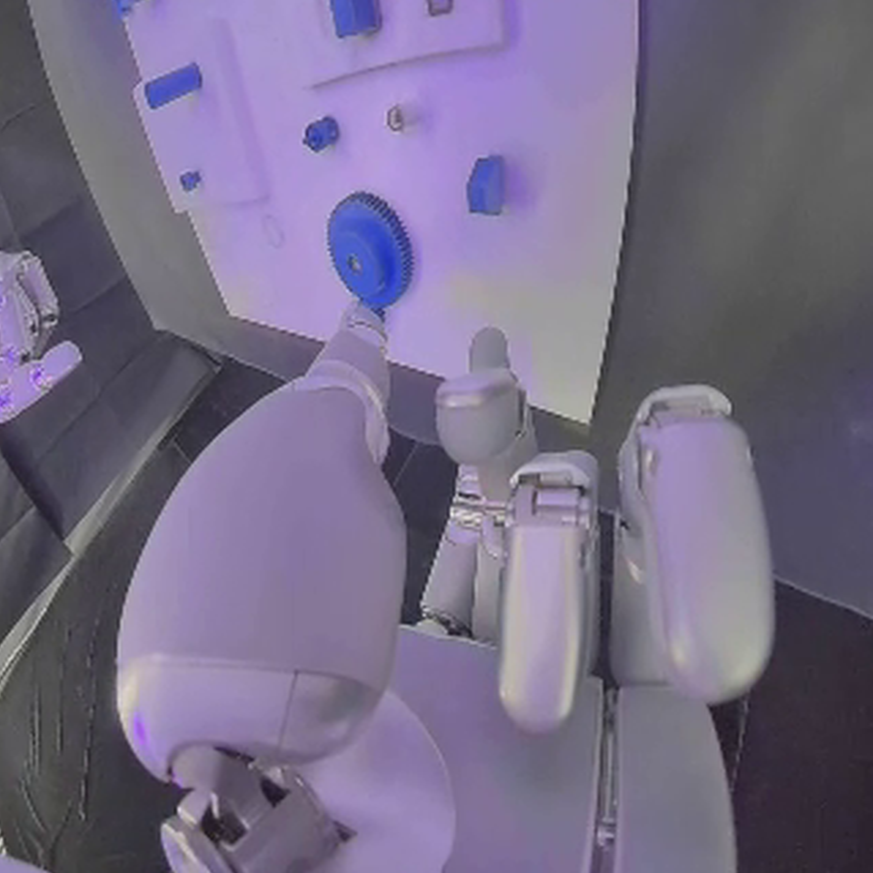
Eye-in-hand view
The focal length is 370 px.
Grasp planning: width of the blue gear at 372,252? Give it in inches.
The real-world width of the blue gear at 372,252 is close to 1.8 inches.
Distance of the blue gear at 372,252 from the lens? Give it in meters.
The range from the camera to the blue gear at 372,252 is 0.204 meters.
